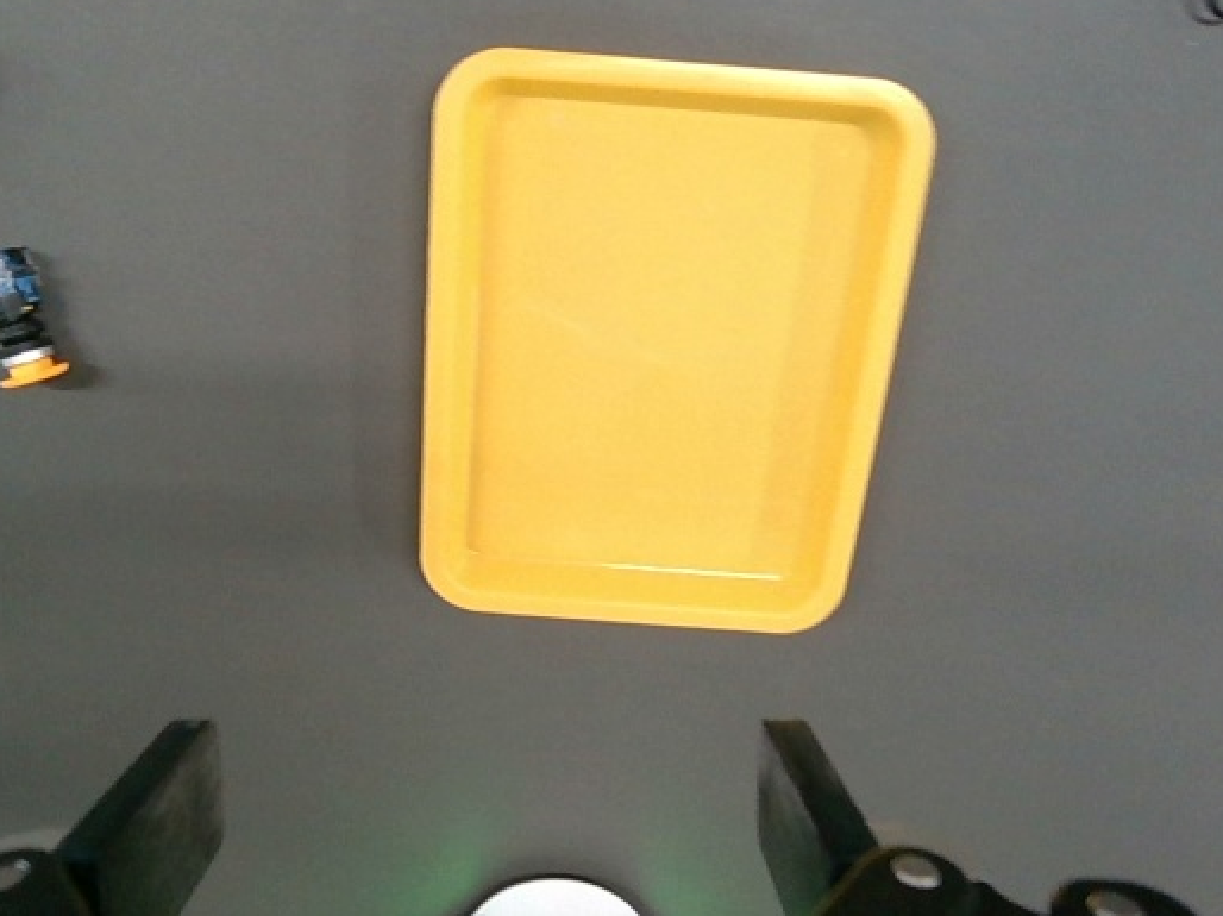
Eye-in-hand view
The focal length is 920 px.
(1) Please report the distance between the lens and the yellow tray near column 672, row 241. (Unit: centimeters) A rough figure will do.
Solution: 53 centimetres.
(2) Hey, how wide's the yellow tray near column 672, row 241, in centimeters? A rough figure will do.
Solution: 27 centimetres.
